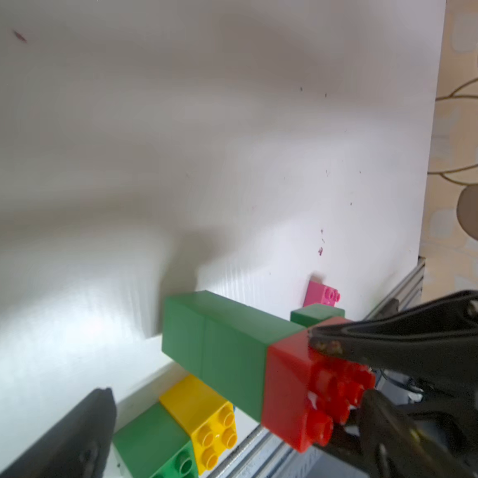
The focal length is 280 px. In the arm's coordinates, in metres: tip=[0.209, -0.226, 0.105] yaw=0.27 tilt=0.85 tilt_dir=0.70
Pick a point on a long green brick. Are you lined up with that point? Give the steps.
Long green brick: pixel (220, 334)
Spot straight below the gripper: (127, 328)
Error right in the image ≈ 0.024 m
Error up in the image ≈ 0.005 m, ignoring height (the point only appears below the landing spot because of the viewpoint)
Image right, in the arm's axes = (cos(yaw), sin(yaw)) = (cos(0.27), sin(0.27)) = (0.964, 0.267)
Image up, in the arm's axes = (-sin(yaw), cos(yaw)) = (-0.267, 0.964)
Move = error right × image right + error up × image up = 0.024 × (0.964, 0.267) + 0.005 × (-0.267, 0.964) = (0.022, 0.011) m
Goal = tip + move = (0.209, -0.226) + (0.022, 0.011) = (0.231, -0.215) m
Length of the move = √(0.022² + 0.011²) = 0.025 m
Lined up (within 0.02 m)? 0.025 ≥ 0.02, so no
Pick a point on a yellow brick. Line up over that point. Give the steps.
Yellow brick: pixel (198, 408)
Spot straight below the gripper: (127, 328)
Error right in the image ≈ 0.030 m
Error up in the image ≈ -0.050 m
Image right, in the arm's axes = (cos(yaw), sin(yaw)) = (cos(0.27), sin(0.27)) = (0.964, 0.267)
Image up, in the arm's axes = (-sin(yaw), cos(yaw)) = (-0.267, 0.964)
Move = error right × image right + error up × image up = 0.030 × (0.964, 0.267) + (-0.050) × (-0.267, 0.964) = (0.042, -0.040) m
Goal = tip + move = (0.209, -0.226) + (0.042, -0.040) = (0.251, -0.266) m
Length of the move = √(0.042² + (-0.040)²) = 0.058 m
Lined up already (within 0.02 m)? 0.058 ≥ 0.02, so no
